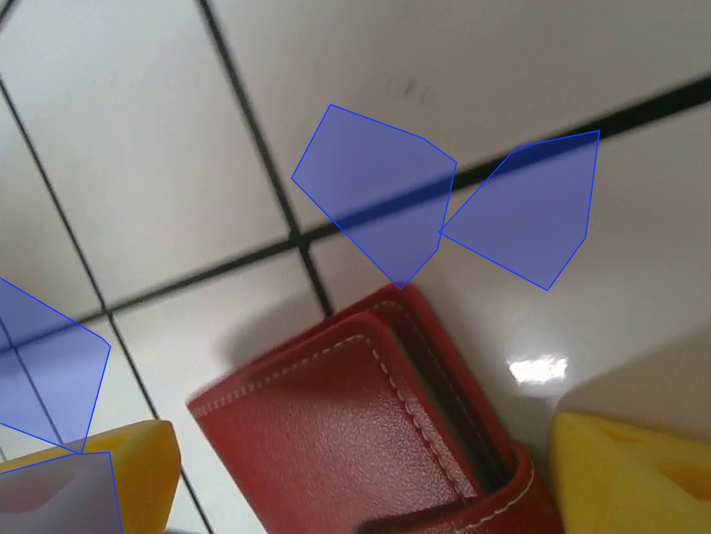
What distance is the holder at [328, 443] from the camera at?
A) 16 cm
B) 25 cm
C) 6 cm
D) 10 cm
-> D
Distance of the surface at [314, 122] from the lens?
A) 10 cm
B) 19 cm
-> A
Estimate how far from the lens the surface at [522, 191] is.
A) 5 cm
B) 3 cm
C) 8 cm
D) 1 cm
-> C
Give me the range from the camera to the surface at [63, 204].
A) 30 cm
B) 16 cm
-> B
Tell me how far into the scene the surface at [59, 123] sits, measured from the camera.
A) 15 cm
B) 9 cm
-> A
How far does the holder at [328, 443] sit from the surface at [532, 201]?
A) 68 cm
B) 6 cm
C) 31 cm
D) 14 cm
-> B
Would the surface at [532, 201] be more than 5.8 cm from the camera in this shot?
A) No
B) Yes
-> B
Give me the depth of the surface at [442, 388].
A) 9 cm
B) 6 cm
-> A
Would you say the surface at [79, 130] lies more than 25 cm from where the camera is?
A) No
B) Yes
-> A
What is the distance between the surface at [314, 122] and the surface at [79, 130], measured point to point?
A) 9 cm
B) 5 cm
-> A
